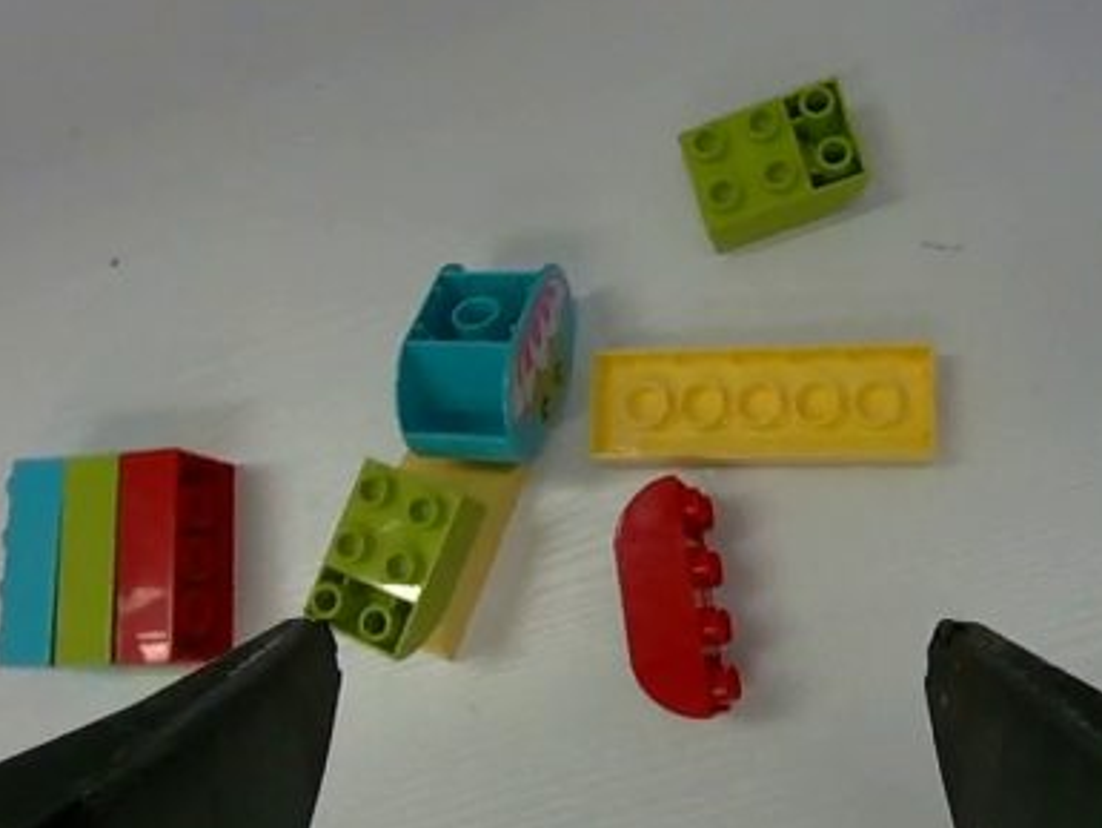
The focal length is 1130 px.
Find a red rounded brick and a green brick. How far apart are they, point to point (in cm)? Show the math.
Red rounded brick: at (679, 597), depth ~ 28.7 cm
Green brick: at (771, 164), depth ~ 30.7 cm
Gap across the image ~ 11.9 cm
Depth gap = 30.7 - 28.7 = 2.0 cm
Straight-line distance = sqrt(gap across the image**2 + depth gap**2) = sqrt(11.9**2 + 2.0**2) = 12.1 cm
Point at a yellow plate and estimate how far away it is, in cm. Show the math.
Location: (765, 405)
Opposite edges: (591, 402), (937, 402)
Span in pixels = 937 - 591 = 346 px
Actual span ~ 9.5 cm
Depth = focal length * actual span / span in pixels = 1130 * 9.5 / 346 = 31.0 cm
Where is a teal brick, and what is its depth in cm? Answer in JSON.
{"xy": [482, 362], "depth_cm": 29.2}
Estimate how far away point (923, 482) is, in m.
0.307
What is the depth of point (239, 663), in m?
0.127
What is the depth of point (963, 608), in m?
0.300
